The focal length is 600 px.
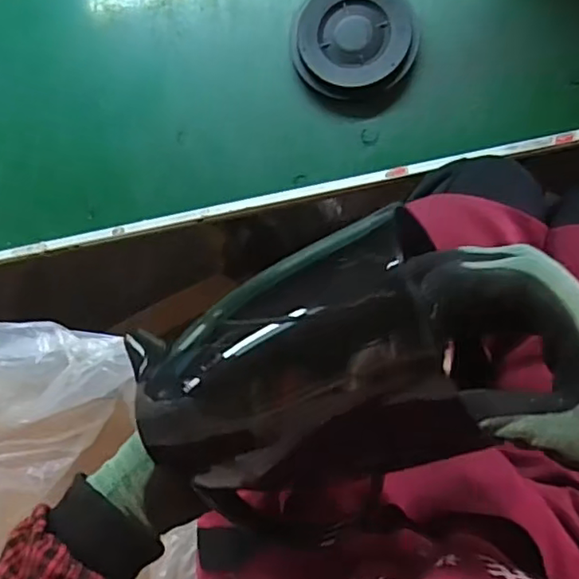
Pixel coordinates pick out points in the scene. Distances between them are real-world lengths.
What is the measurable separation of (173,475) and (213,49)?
16.58 inches

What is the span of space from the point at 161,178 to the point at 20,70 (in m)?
0.197

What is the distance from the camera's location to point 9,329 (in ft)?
1.839

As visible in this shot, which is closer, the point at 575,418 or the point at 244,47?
the point at 575,418

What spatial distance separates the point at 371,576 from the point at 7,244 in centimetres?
50.7

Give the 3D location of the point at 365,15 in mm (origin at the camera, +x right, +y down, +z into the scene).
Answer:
(72, -259, 561)

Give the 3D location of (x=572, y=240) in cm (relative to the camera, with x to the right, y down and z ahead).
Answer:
(24.5, -4.4, 53.4)

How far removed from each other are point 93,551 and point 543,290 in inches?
12.04

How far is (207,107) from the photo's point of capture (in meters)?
0.613

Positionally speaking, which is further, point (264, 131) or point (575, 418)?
point (264, 131)

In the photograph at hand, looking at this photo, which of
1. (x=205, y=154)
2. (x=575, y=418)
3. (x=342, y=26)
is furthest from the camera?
(x=205, y=154)

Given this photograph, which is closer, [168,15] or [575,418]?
[575,418]

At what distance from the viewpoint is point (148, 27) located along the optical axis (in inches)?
23.80

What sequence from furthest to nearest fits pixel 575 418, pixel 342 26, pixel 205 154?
pixel 205 154
pixel 342 26
pixel 575 418

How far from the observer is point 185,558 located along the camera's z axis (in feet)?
1.952

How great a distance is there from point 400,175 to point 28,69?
41.3 cm

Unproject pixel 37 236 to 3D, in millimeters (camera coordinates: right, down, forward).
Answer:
(-275, -57, 635)

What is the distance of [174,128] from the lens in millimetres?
618

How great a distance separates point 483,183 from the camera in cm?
56.6

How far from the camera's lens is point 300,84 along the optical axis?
0.593 meters

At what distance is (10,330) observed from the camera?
0.562 meters

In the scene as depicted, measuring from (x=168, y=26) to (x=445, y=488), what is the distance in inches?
19.98

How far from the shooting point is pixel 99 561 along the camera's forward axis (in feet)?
1.242
